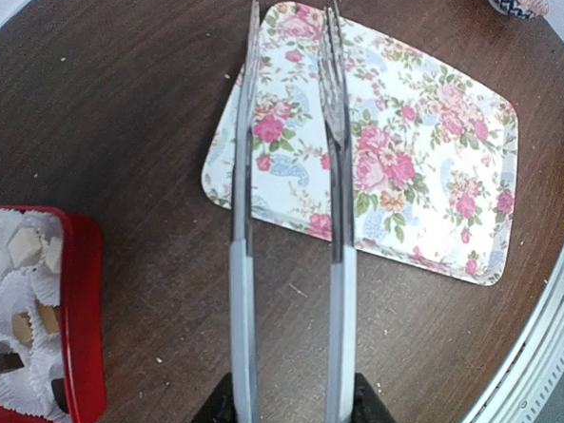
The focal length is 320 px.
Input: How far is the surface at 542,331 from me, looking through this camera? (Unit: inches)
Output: 11
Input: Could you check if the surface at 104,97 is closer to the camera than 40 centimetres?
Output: yes
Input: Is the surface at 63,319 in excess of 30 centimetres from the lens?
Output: no
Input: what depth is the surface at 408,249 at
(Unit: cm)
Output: 27
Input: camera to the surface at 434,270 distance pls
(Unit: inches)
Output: 10
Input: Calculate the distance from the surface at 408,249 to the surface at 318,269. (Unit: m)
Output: 0.08
